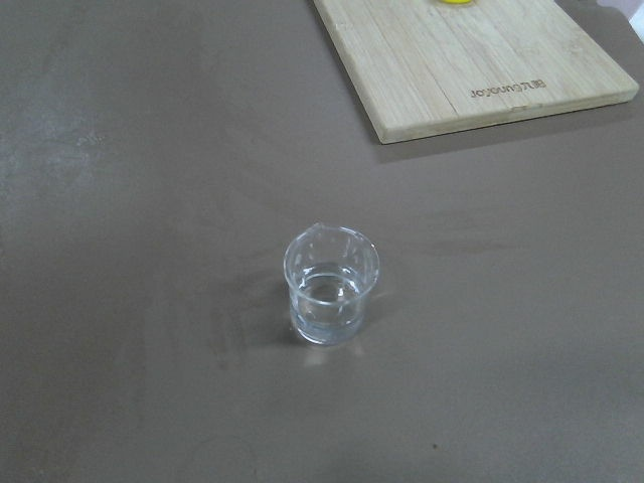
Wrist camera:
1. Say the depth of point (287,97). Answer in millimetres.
407mm
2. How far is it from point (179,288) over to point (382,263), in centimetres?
13.4cm
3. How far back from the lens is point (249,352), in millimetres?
276mm
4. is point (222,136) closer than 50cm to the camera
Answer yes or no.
Yes
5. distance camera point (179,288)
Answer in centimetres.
29.9cm
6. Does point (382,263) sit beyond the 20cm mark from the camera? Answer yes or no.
Yes
